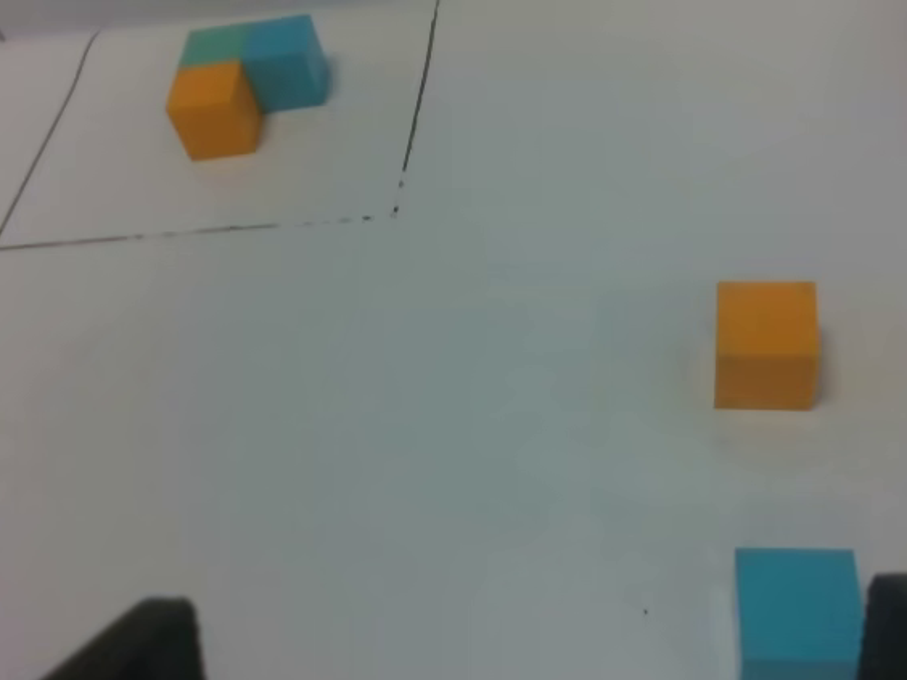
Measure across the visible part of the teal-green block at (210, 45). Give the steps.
Actual size ~ 3.5 cm
Edges: (183, 49), (246, 41)
Size in the image = sqrt((246 - 183)**2 + (49 - 41)**2) = 64 px
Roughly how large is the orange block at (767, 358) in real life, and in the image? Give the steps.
Actual size ~ 5.0 cm
Edges: (767, 283), (767, 409)
Size in the image = 409 - 283 = 126 px
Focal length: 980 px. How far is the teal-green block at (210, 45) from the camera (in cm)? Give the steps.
Depth = focal length * actual size / size in the image = 980 * 3.5 / 64 = 53.6 cm
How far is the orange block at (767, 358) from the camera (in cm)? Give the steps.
Depth = focal length * actual size / size in the image = 980 * 5.0 / 126 = 38.9 cm
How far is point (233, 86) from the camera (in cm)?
51.9
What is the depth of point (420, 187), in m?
0.515
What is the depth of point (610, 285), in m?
0.455
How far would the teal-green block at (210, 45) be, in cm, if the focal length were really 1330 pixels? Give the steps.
Depth = focal length * actual size / size in the image = 1330 * 3.5 / 64 = 72.7 cm
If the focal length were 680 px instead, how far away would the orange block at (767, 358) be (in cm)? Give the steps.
Depth = focal length * actual size / size in the image = 680 * 5.0 / 126 = 27.0 cm
